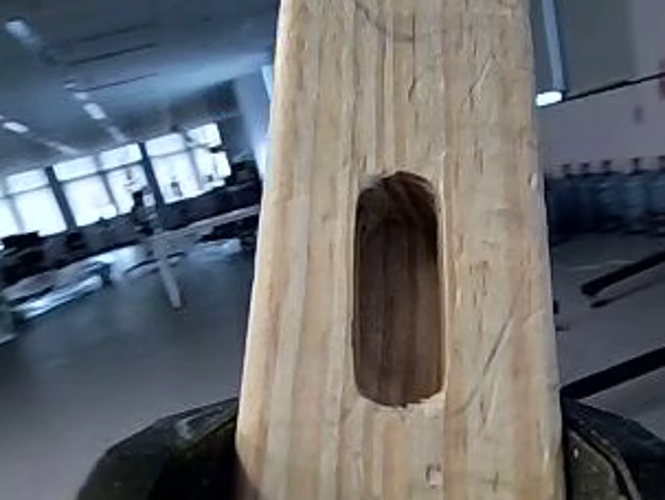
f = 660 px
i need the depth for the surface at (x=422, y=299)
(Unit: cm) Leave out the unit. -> 9.4
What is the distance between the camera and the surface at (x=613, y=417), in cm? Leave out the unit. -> 7.6
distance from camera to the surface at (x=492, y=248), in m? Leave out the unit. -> 0.087
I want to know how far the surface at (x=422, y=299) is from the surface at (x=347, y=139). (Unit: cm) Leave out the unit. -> 2.5
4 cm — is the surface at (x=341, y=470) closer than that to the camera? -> No
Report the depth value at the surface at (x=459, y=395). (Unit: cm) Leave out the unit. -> 7.7
